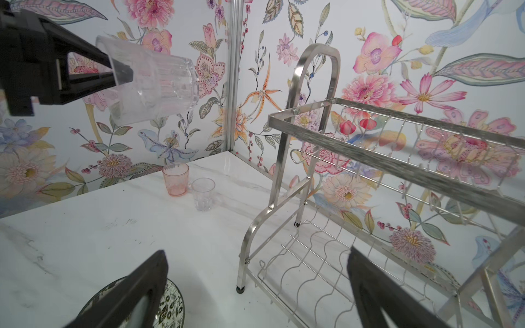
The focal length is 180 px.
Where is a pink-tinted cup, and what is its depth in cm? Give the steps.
Location: (175, 179)
Edge pixels: (164, 179), (188, 179)
Span in the image = 188 - 164 = 24 px
True span ≈ 6.6 cm
Depth = focal length × true span / span in the image = 180 × 6.6 / 24 = 49.5 cm
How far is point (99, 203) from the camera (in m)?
0.496
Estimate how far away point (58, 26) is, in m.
0.180
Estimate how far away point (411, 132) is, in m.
0.433
